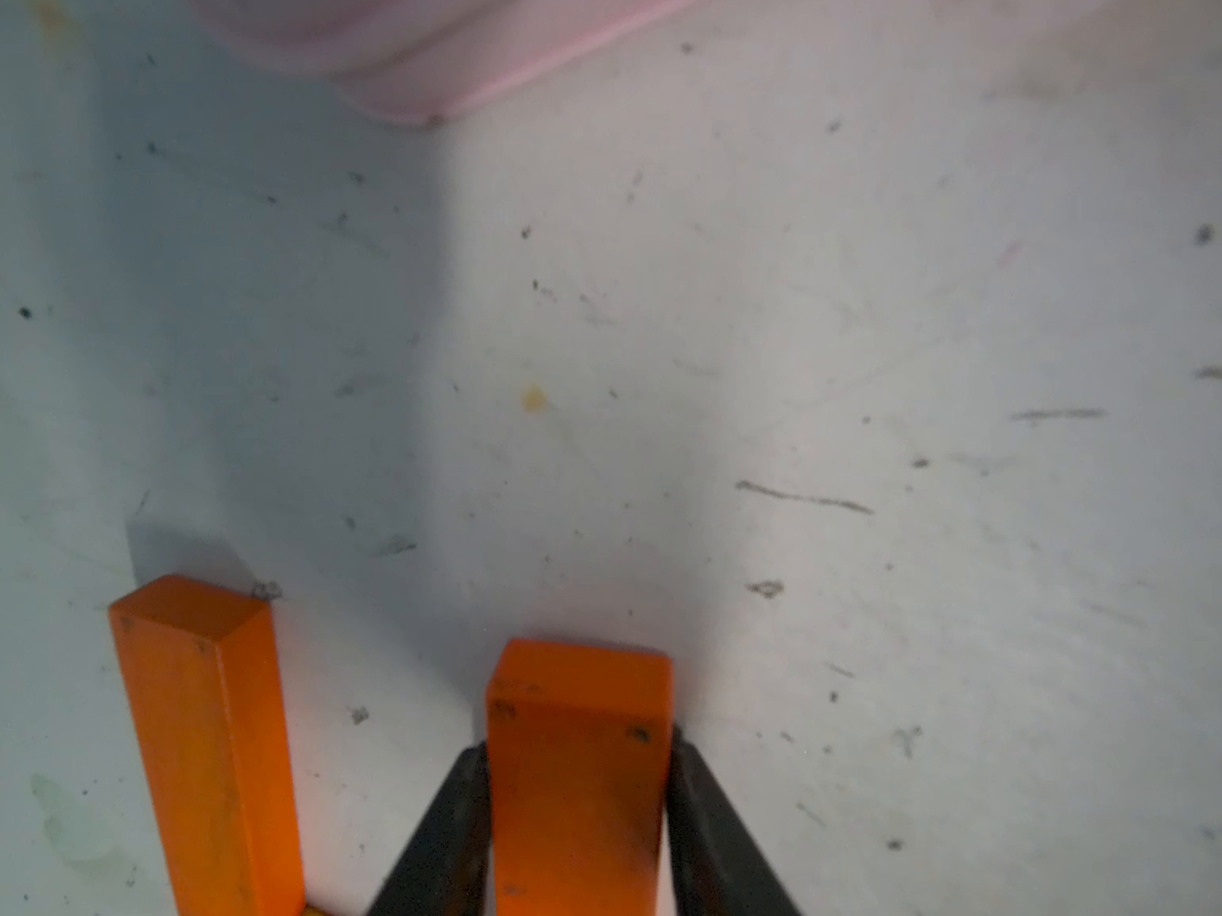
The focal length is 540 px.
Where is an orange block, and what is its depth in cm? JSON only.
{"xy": [195, 644], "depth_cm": 10.3}
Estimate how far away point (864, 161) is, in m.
0.063
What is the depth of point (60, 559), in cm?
13.1
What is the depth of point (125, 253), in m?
0.098
